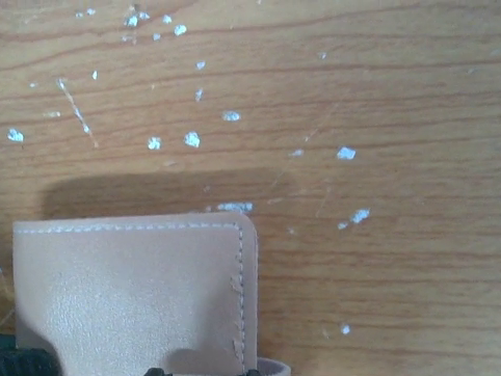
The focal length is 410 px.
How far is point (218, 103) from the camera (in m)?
0.122
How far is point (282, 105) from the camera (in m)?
0.117
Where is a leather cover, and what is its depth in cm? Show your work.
Position in the image: (124, 296)
Edge pixels: (58, 358), (256, 354)
Apparent size = sqrt((256 - 58)^2 + (358 - 354)^2) = 198 px
Real size: about 5.8 cm
Distance = focal length * real size / apparent size = 410 * 5.8 / 198 = 12.0 cm
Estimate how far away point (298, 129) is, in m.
0.117
